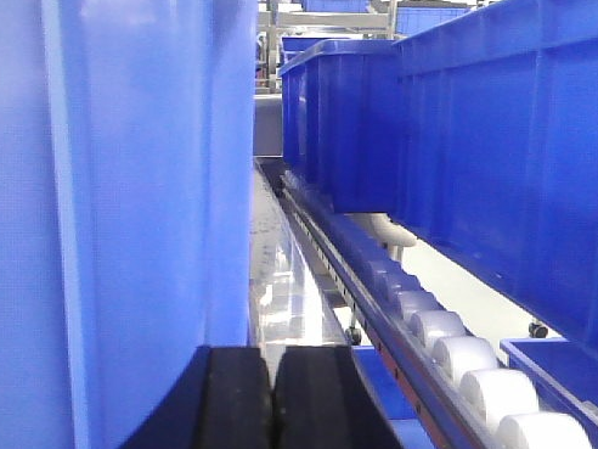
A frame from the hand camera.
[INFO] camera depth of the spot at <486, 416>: 0.289 m
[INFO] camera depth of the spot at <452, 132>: 0.443 m
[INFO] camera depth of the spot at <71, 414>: 0.182 m
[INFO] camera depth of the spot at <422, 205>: 0.491 m
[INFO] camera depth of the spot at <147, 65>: 0.150 m
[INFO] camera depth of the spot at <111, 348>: 0.174 m
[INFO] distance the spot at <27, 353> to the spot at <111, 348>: 0.025 m
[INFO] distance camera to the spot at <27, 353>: 0.175 m
